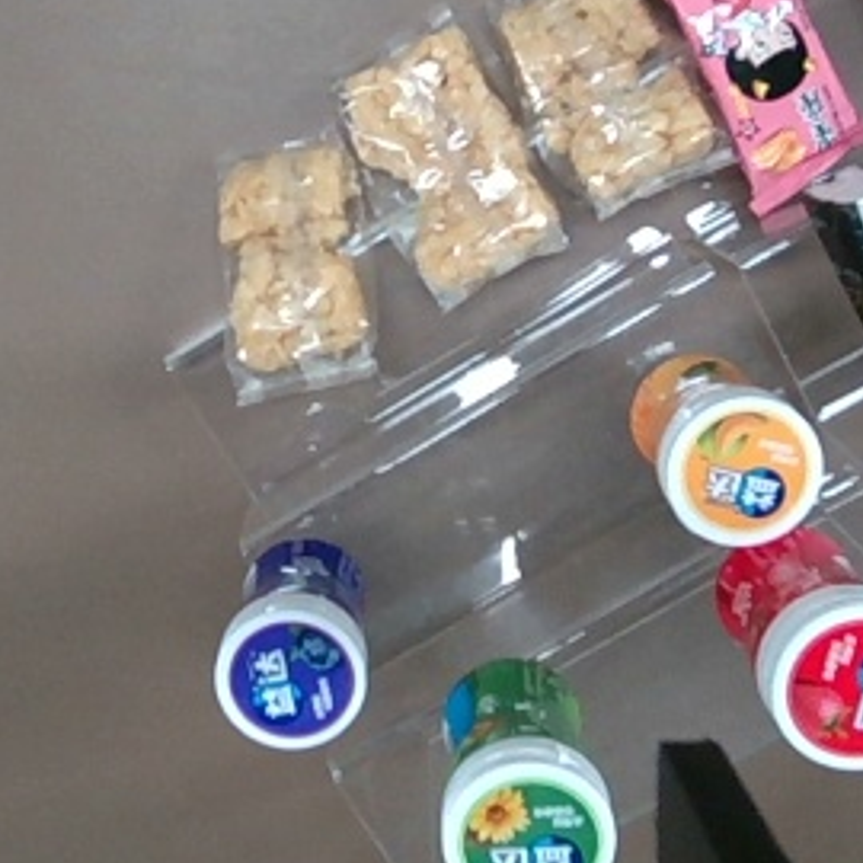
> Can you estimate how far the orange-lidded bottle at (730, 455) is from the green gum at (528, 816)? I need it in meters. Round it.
About 0.14 m.
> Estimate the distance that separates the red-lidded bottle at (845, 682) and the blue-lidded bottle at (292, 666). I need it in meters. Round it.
About 0.19 m.
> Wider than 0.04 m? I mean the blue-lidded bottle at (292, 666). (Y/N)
Y.
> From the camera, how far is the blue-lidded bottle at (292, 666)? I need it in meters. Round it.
About 0.44 m.
